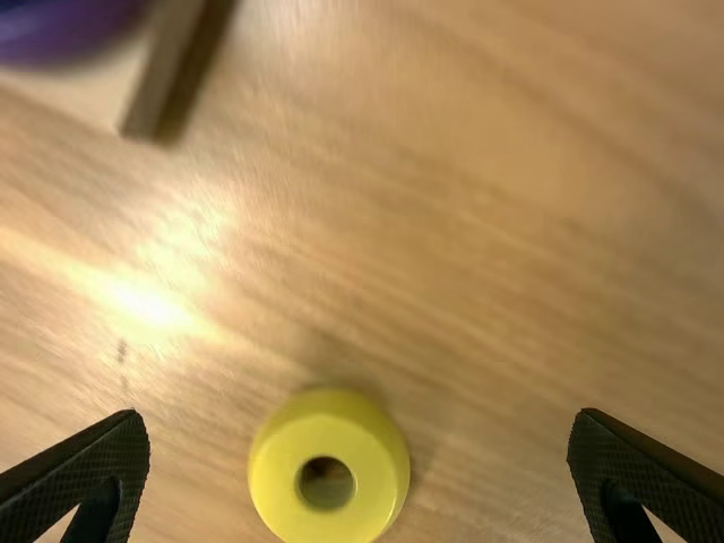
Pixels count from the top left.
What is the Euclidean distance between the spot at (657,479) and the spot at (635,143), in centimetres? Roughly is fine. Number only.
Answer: 10
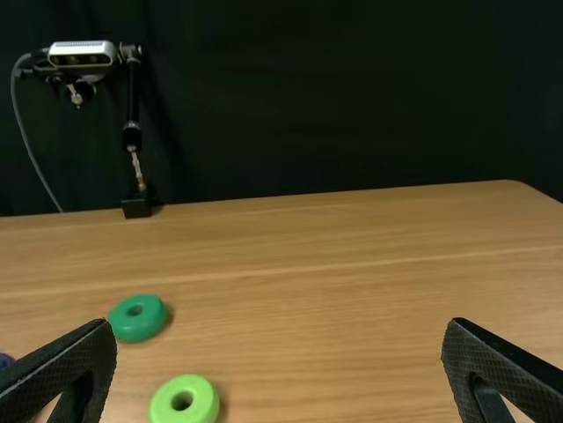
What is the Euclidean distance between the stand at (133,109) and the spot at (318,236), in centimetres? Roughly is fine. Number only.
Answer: 41
